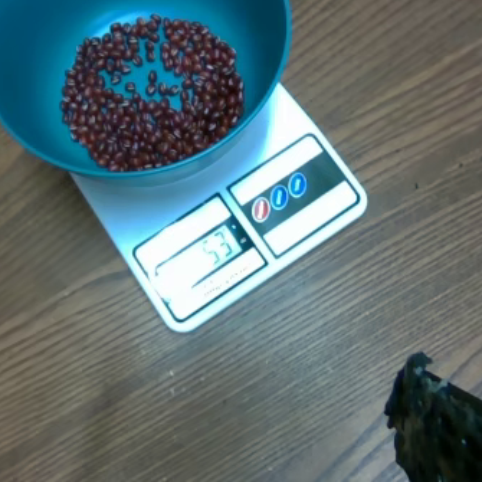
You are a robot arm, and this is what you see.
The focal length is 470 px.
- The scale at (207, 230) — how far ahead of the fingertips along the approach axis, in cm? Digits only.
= 19.5
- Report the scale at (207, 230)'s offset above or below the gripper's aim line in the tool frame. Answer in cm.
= down by 6.3
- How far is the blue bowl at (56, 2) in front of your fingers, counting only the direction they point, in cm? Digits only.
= 25.1
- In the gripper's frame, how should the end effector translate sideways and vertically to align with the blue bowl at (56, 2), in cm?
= left by 7.4 / up by 6.9
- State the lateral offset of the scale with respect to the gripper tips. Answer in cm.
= right by 2.1
